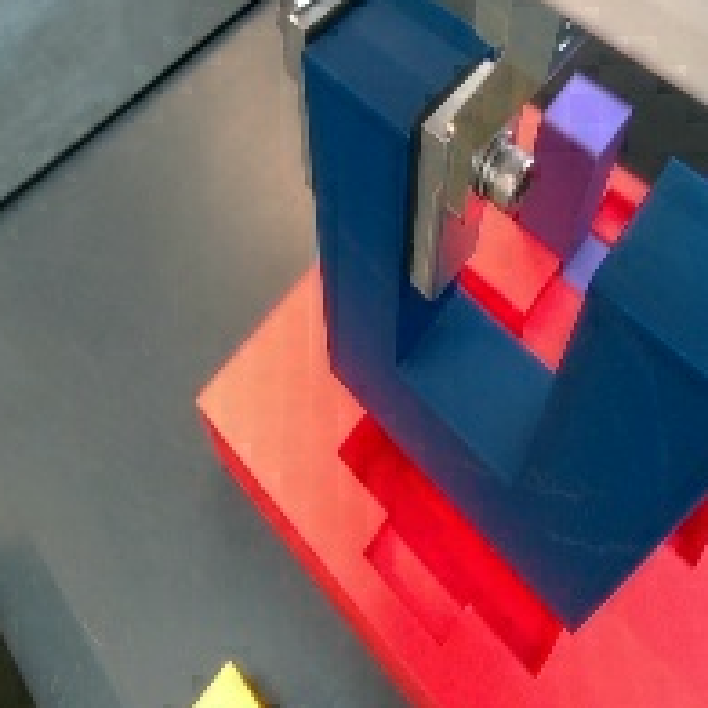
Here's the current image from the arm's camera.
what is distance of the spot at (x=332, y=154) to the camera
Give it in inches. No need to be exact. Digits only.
5
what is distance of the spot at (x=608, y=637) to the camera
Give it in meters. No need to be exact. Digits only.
0.22
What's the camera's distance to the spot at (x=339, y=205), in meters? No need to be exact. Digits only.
0.14
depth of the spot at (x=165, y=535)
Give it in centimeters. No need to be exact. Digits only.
30
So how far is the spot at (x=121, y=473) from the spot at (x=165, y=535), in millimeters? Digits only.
39
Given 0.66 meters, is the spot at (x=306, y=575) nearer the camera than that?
Yep.
